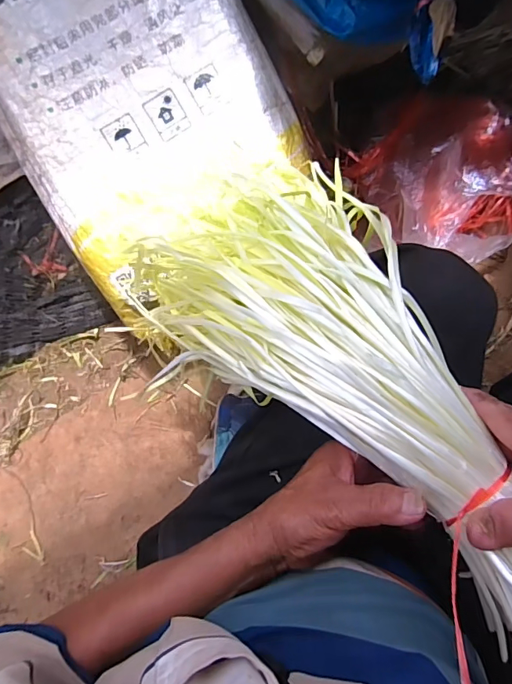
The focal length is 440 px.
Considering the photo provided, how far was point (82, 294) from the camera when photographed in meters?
0.826

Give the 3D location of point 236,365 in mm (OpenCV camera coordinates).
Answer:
(-15, 20, 361)

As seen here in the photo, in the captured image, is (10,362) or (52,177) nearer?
(52,177)

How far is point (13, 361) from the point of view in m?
0.834

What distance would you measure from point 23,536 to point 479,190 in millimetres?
1014

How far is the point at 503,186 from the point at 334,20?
377 mm

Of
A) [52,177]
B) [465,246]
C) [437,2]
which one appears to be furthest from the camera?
[465,246]

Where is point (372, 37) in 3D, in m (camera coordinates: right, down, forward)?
(0.156, -0.398, 0.598)

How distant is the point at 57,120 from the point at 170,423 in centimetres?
50.2

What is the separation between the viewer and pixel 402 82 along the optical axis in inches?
28.31

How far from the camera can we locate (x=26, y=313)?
81.5 cm

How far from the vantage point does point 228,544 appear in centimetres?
32.5

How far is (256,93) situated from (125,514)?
0.744m

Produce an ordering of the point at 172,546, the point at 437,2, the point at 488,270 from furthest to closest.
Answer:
the point at 488,270, the point at 437,2, the point at 172,546

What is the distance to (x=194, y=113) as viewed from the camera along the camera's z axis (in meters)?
0.668

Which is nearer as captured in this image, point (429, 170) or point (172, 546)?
point (172, 546)

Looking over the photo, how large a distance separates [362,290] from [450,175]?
0.512 m

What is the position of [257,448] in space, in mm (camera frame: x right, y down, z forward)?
(3, 112, 455)

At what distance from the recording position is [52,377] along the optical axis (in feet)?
2.746

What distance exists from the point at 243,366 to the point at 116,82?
52.4cm

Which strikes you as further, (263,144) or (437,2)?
(263,144)

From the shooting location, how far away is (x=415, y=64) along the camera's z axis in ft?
1.845

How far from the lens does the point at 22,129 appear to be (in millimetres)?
650
